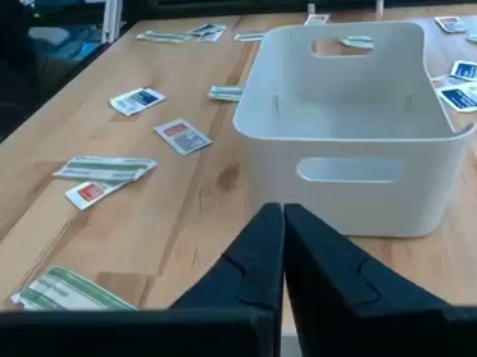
Operator: If the camera image were accidentally flipped horizontally twice, which side of the gripper would the small white packet at [139, 100] be on, left or right?
Robot: left
Operator: Dragging the small white packet at [139, 100] to the left in the image: away from the centre or toward the centre?
Robot: away from the centre
Operator: A person stands in front of the camera, facing it. Which of their hands, left or right, is nearer to the white bin at [355, 149]?
Robot: left
